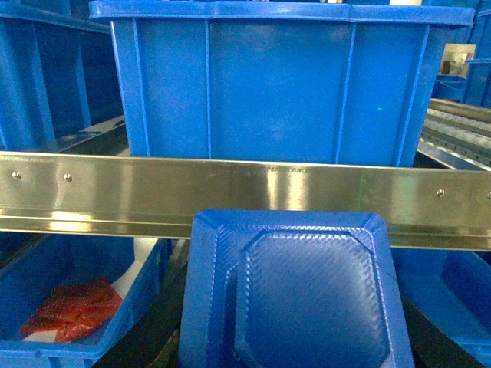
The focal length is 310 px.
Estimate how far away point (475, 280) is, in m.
0.857
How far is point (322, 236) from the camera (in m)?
0.068
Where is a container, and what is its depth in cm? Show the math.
Pixel: (261, 80)
Edge pixels: (119, 77), (432, 87)
Size in the image = sqrt((432 - 119)^2 + (87 - 77)^2) = 313 px
Actual size ≈ 30.4 cm
Depth = focal length * actual size / size in the image = 310 * 30.4 / 313 = 30.1 cm
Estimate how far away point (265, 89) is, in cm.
30.1
